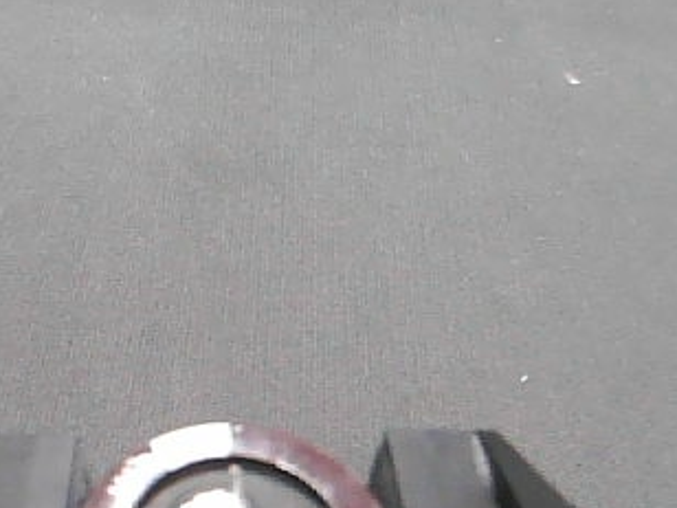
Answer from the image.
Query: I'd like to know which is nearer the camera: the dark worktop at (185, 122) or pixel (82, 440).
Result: Should be pixel (82, 440).
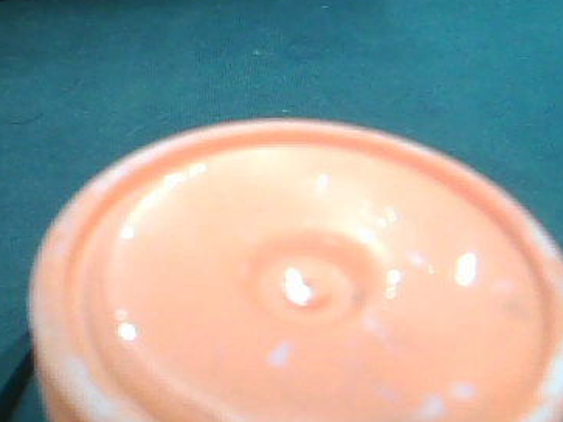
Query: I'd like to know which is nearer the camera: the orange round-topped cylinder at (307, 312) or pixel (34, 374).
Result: Should be the orange round-topped cylinder at (307, 312).
